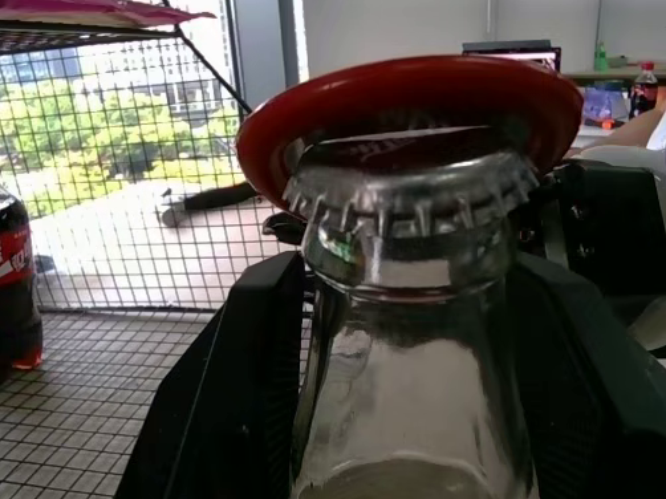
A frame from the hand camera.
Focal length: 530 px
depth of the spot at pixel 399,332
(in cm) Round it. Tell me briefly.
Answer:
Its depth is about 8cm.
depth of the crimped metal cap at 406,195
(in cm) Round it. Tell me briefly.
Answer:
Its depth is about 7cm.
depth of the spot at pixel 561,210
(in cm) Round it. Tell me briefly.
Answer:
Its depth is about 14cm.
